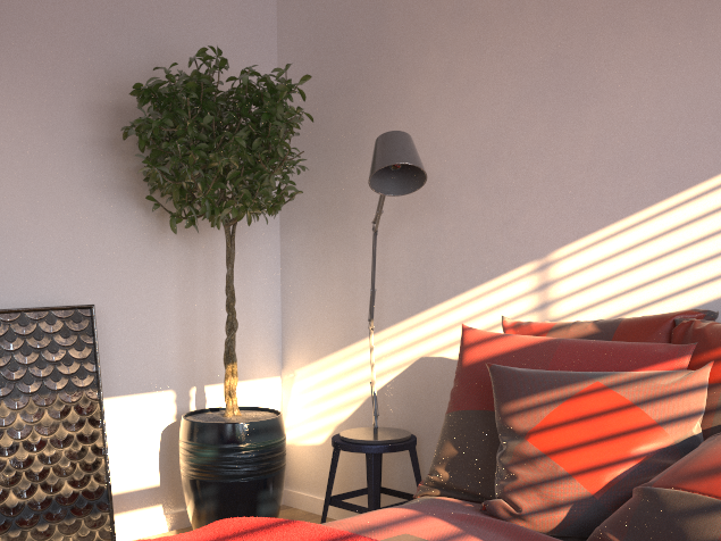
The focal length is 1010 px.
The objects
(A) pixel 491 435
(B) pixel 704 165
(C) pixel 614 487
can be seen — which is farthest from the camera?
(B) pixel 704 165

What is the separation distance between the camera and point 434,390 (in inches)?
159

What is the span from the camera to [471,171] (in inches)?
153

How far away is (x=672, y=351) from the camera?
2870mm

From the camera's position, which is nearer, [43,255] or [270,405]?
[43,255]

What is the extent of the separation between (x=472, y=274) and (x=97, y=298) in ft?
4.99

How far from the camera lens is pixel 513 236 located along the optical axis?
375 centimetres

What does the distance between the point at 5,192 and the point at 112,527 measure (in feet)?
4.41

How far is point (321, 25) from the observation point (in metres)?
4.48

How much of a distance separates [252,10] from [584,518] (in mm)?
2978

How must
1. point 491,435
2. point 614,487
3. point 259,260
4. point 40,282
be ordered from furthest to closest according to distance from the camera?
1. point 259,260
2. point 40,282
3. point 491,435
4. point 614,487

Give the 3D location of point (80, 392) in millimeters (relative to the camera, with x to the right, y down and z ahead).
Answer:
(-1071, 466, 3805)

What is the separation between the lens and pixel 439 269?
4.01 m

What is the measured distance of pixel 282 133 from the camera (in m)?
4.03

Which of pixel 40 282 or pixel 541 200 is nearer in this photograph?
pixel 541 200

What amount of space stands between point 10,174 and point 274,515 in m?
1.69

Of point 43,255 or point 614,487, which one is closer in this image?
point 614,487

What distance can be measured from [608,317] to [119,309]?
197cm

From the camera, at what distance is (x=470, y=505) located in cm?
272

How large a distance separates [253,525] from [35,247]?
203 centimetres

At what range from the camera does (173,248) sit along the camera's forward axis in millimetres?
4326

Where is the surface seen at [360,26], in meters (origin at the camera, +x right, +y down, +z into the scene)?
(0.00, -1.03, 4.31)

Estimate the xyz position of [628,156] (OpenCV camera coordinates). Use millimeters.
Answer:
(894, -379, 3395)
